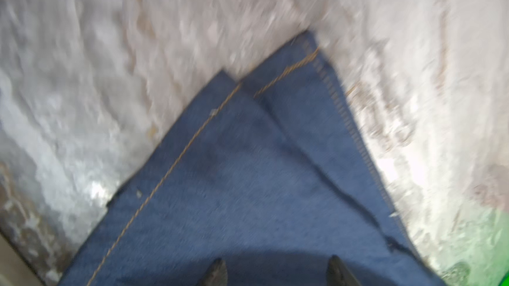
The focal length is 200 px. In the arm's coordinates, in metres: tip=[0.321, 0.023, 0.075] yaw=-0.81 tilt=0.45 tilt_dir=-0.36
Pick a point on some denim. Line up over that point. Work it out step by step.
Denim: at (257, 183)
Spot straight below the gripper: (245, 205)
Error right in the picture ≈ 0.010 m
Error up in the picture ≈ 0.016 m
Picture right, in the arm's axes = (cos(yaw), sin(yaw)) = (cos(-0.81), sin(-0.81)) = (0.689, -0.724)
Picture up, in the arm's axes = (-sin(yaw), cos(yaw)) = (0.724, 0.689)
Move = error right × picture right + error up × picture up = 0.010 × (0.689, -0.724) + 0.016 × (0.724, 0.689) = (0.018, 0.004) m
Target = tip + move = (0.321, 0.023) + (0.018, 0.004) = (0.339, 0.027) m
Distance to move = √(0.018² + 0.004²) = 0.018 m
Lined up before moving (within 0.02 m)? 0.018 < 0.02, so yes
